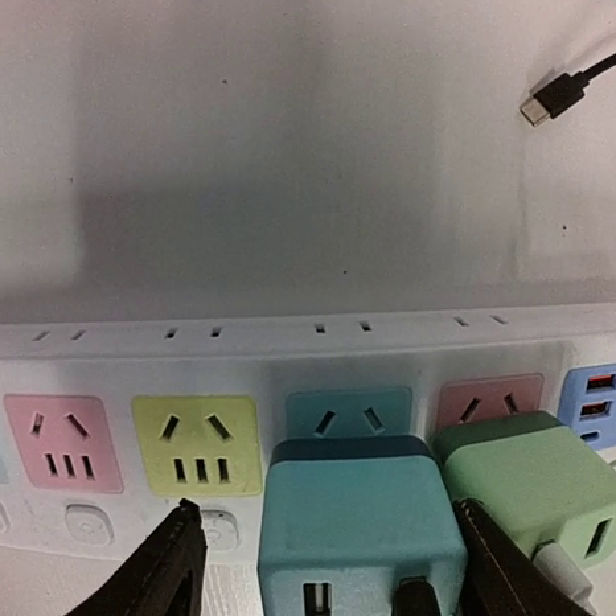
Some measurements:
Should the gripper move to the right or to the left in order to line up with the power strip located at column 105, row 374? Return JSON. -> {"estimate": "left"}
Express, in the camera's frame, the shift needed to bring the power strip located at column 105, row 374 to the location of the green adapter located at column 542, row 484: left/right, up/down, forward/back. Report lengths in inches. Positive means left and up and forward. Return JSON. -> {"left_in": -4.4, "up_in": -1.0, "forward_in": -0.6}
